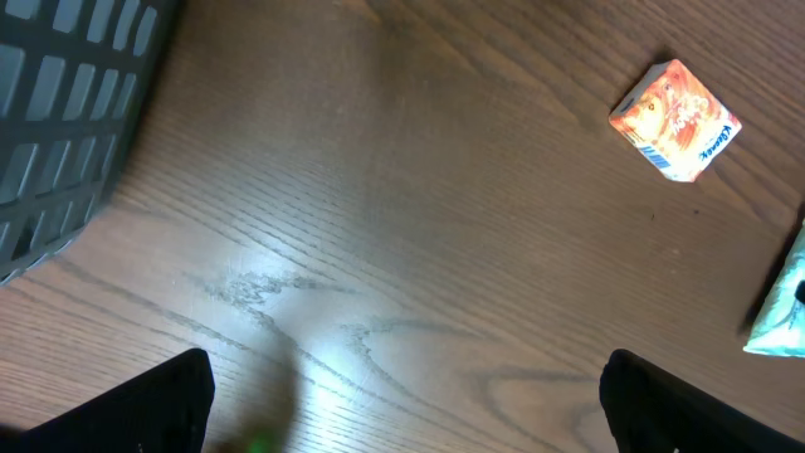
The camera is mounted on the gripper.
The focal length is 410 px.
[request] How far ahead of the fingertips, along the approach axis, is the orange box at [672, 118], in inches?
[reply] around 8.4 inches
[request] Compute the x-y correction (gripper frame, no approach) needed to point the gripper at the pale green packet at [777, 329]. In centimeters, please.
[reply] 33.3 centimeters to the right, 16.9 centimeters down
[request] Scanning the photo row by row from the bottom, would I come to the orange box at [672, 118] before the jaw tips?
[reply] no
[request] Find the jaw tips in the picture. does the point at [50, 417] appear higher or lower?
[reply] lower
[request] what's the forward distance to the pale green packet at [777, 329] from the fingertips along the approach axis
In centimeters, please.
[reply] around 21.5 centimeters
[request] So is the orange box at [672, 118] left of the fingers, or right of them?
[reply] right
